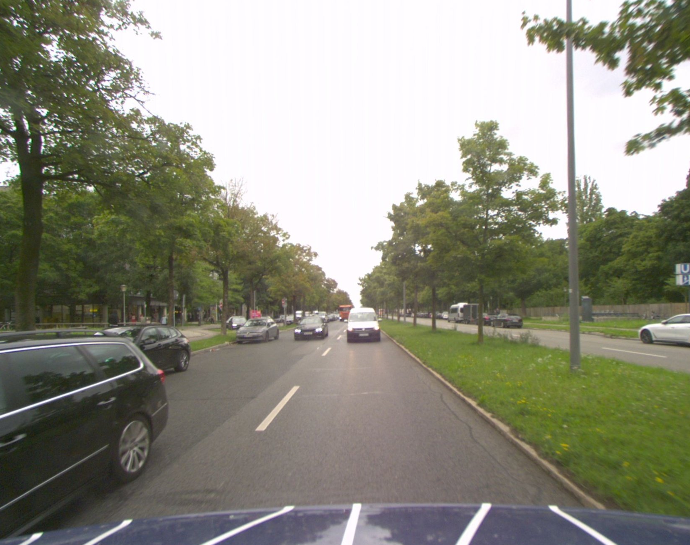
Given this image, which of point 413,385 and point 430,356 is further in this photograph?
point 430,356

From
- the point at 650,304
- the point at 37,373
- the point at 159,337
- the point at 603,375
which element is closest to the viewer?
the point at 37,373

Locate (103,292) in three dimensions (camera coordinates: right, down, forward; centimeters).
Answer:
(-2995, 267, 4872)

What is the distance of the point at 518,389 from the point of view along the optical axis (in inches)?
253

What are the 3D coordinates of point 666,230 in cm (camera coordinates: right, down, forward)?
(3516, -455, 4135)

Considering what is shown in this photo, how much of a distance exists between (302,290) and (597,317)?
31.3 meters

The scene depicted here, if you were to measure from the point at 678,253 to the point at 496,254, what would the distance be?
41492 mm

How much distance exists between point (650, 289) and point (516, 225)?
4824 cm

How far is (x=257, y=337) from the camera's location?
71.2 feet

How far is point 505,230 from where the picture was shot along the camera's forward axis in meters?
12.0

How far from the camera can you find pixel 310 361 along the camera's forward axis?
42.9ft

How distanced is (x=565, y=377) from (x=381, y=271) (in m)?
34.4

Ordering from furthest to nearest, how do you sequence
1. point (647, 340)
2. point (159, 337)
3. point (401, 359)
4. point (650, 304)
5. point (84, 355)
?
1. point (650, 304)
2. point (647, 340)
3. point (401, 359)
4. point (159, 337)
5. point (84, 355)

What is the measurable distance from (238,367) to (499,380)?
8.50 m

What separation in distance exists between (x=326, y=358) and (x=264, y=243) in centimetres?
1237

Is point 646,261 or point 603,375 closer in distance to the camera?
point 603,375

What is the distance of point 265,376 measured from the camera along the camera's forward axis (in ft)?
33.7

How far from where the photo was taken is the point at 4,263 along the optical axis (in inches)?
1453

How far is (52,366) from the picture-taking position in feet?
10.4

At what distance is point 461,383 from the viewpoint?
7240 millimetres

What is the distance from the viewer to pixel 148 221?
12032mm

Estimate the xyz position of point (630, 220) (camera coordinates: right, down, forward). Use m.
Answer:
(41.85, -7.43, 55.61)

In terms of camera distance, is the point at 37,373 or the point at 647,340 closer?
the point at 37,373
